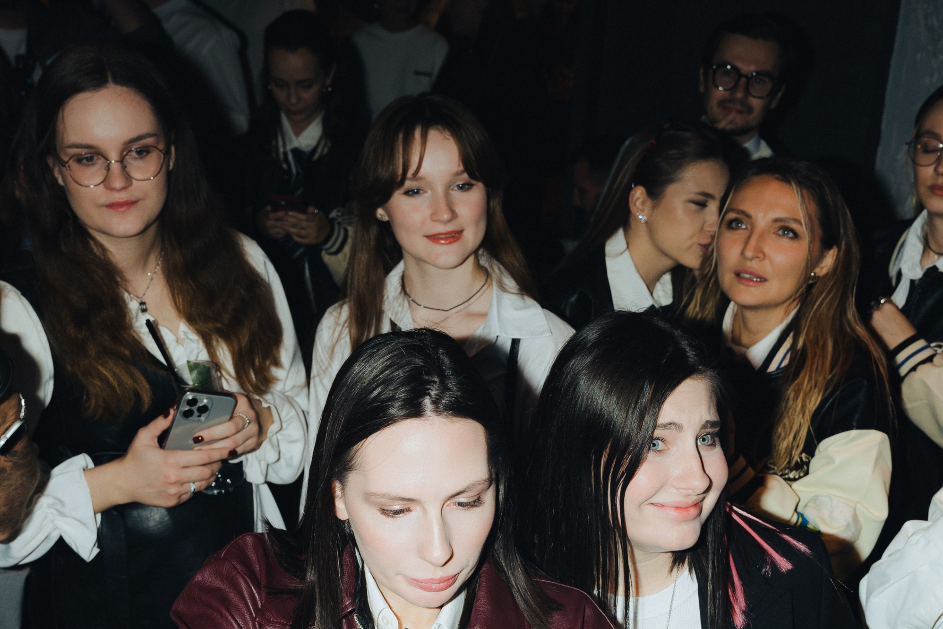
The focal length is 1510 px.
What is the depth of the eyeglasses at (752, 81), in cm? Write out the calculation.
Edge pixels: (710, 72), (775, 87)
True size ~ 13.7 cm
Size in pixels = sqrt((775 - 710)**2 + (87 - 72)**2) = 67 px
Distance = focal length * true size / size in pixels = 1510 * 13.7 / 67 = 308.8 cm
